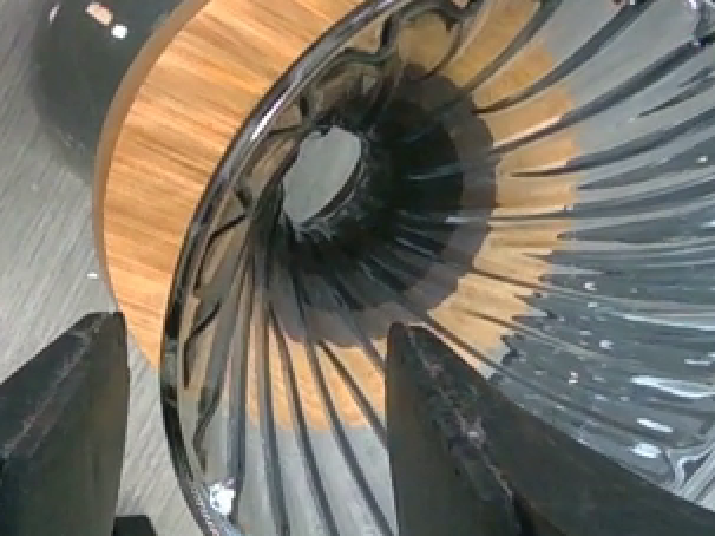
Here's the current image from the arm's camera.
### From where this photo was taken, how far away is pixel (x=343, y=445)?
Roughly 0.179 meters.

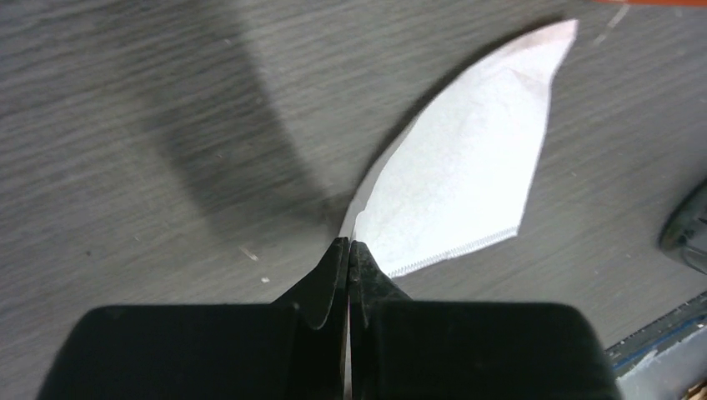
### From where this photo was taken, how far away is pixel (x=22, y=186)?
Roughly 0.104 meters.

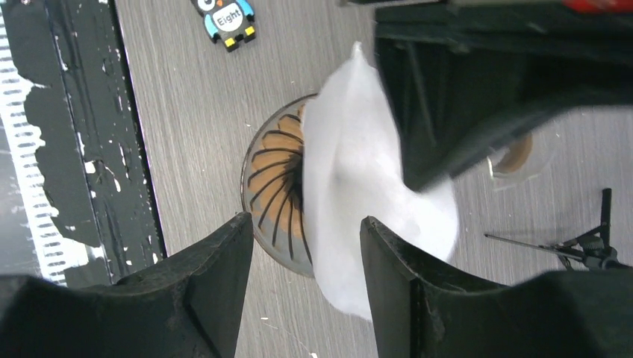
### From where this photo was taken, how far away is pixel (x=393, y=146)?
Roughly 0.156 meters.

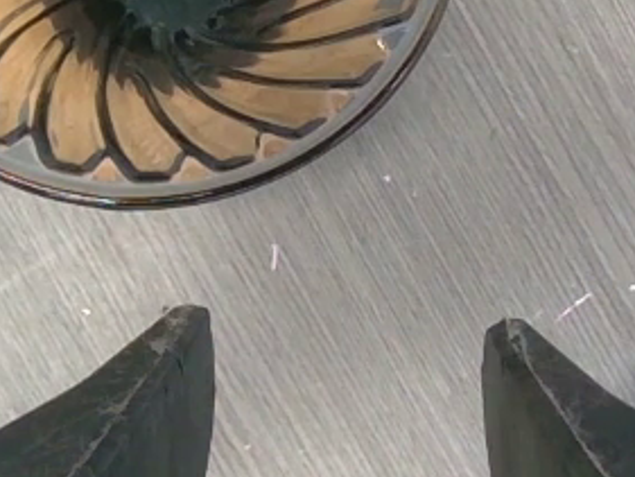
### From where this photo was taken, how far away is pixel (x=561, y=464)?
Roughly 0.091 meters.

